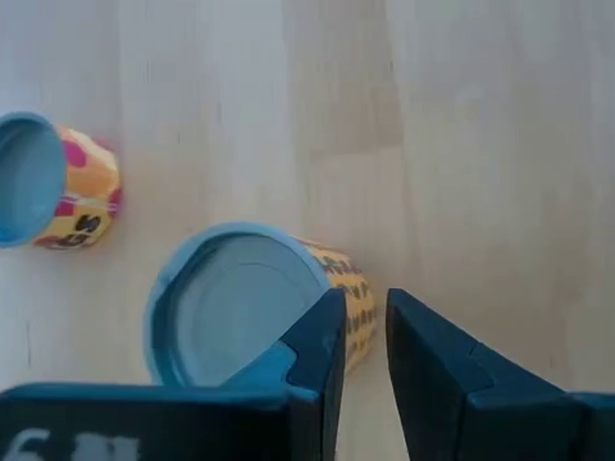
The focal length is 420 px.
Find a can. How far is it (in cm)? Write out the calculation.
Pixel: (41, 174)
Edge pixels: (39, 244), (45, 119)
Apparent size = √((45 - 39)² + (244 - 119)²) = 125 px
True size ≈ 5.7 cm
Distance = focal length × true size / apparent size = 420 × 5.7 / 125 = 19.2 cm
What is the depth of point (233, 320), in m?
0.13
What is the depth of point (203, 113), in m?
0.20
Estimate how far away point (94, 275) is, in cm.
21.0
